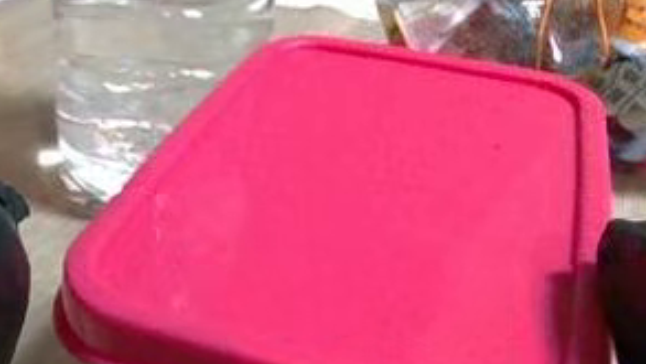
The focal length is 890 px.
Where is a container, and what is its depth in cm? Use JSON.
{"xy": [327, 314], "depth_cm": 10.4}
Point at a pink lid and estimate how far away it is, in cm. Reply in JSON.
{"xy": [347, 263], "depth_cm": 11.3}
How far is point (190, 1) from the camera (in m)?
0.214
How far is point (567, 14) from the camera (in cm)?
26.4
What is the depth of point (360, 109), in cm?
15.0
